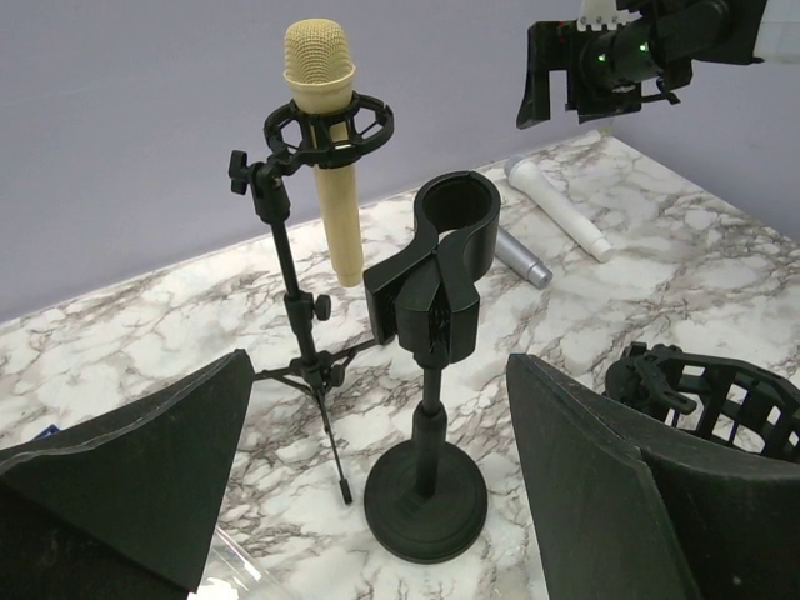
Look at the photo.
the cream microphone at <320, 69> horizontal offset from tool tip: Left: 1.9 inches.
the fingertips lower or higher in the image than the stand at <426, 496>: Higher.
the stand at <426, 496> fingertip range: 12.1 inches.
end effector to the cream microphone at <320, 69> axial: 9.8 inches.
